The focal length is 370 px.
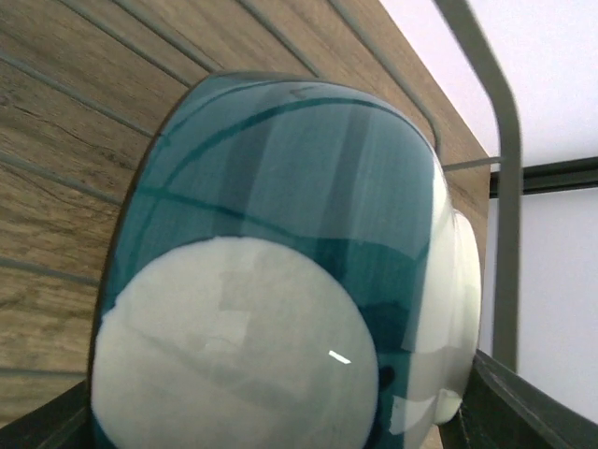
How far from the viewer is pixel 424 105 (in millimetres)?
368

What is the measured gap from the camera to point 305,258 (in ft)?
0.193

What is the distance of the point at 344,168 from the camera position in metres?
0.064

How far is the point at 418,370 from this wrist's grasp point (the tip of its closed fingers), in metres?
0.040

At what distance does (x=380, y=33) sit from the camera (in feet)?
1.037

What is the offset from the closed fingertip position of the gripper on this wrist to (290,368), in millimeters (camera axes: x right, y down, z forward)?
(-3, -12, -39)

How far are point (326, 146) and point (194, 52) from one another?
150 millimetres

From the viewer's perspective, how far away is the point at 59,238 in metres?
0.136

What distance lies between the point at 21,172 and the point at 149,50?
7.8 cm

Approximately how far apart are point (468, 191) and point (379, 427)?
1.409 feet

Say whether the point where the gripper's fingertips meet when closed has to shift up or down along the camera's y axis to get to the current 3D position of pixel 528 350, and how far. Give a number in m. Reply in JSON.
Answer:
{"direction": "down", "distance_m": 0.119}

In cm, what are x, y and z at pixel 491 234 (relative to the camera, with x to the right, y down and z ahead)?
(27.0, 1.4, 50.5)

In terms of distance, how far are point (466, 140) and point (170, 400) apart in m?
0.467

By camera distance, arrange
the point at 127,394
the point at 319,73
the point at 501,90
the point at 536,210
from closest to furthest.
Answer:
the point at 127,394
the point at 501,90
the point at 319,73
the point at 536,210

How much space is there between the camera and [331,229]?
6.0 centimetres

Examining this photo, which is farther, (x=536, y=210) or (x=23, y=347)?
(x=536, y=210)

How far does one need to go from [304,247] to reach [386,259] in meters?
0.014

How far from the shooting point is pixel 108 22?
15.5 cm

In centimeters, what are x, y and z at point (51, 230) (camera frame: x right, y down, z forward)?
(-9.2, 0.2, 13.5)

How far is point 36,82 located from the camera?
0.135 m

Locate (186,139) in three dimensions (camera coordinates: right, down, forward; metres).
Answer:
(-0.019, -0.015, 0.064)

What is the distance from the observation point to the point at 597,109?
1.235 ft

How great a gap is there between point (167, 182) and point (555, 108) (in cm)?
45.9

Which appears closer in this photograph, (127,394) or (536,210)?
(127,394)

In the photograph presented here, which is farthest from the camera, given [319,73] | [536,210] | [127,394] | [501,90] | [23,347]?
[536,210]

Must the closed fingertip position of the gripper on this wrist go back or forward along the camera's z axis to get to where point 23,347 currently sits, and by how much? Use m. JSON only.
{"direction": "forward", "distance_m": 0.032}
